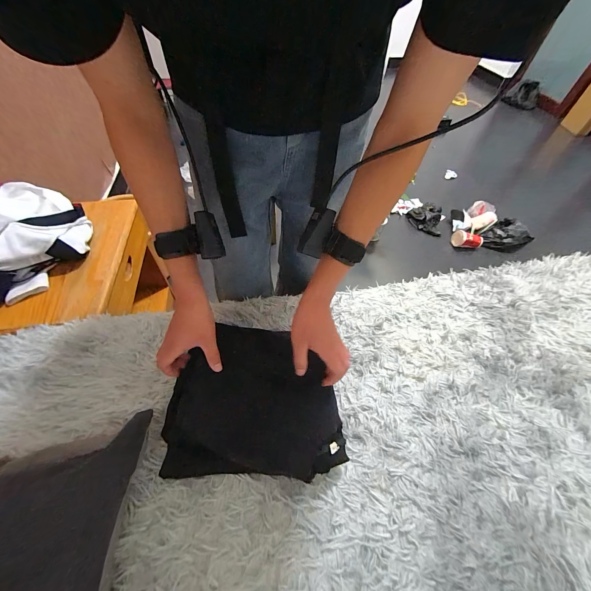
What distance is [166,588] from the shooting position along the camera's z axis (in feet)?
1.133

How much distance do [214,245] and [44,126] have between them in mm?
1172

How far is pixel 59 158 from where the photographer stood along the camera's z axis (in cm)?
106.2

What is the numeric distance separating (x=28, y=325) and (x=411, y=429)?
0.763 meters

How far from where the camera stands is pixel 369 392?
0.514m

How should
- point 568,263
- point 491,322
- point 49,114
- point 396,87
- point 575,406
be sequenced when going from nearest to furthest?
point 396,87
point 575,406
point 491,322
point 568,263
point 49,114

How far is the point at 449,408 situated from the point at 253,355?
0.384 metres

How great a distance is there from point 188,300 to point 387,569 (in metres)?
0.471

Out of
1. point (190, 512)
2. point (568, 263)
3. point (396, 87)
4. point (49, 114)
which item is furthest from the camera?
point (49, 114)

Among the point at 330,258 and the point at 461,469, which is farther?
the point at 461,469

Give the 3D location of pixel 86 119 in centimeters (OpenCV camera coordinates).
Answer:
(-96.2, -81.0, 121.8)

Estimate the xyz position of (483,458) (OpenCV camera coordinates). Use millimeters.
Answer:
(321, 278, 453)

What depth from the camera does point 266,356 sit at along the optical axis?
1.579 feet

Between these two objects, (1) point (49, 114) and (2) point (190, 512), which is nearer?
(2) point (190, 512)

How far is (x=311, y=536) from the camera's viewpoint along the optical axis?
0.383 metres

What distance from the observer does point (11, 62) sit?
33.90 inches

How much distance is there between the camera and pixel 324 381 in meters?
0.434

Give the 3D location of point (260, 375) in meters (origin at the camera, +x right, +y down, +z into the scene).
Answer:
(-0.062, 0.142, 0.470)

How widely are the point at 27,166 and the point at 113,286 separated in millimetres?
691

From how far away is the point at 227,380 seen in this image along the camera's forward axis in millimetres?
453

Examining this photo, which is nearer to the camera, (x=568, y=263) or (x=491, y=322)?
(x=491, y=322)

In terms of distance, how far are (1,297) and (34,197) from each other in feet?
0.839

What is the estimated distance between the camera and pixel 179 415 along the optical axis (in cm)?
41.1
